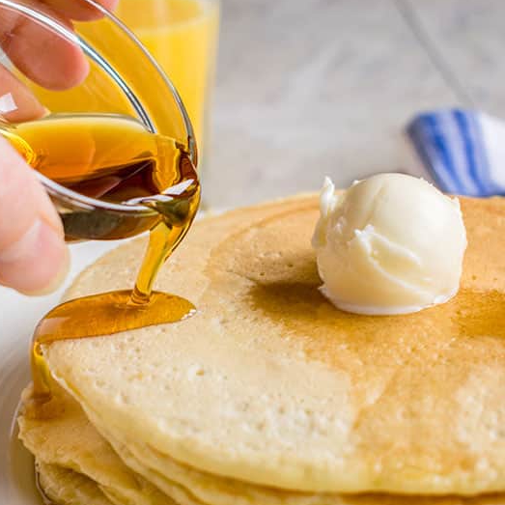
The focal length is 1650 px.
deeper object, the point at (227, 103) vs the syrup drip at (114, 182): point at (227, 103)
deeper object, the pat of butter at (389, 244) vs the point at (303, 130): point at (303, 130)
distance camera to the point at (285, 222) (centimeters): 43.3
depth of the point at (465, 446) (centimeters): 33.8
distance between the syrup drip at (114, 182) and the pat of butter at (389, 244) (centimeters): 6.4
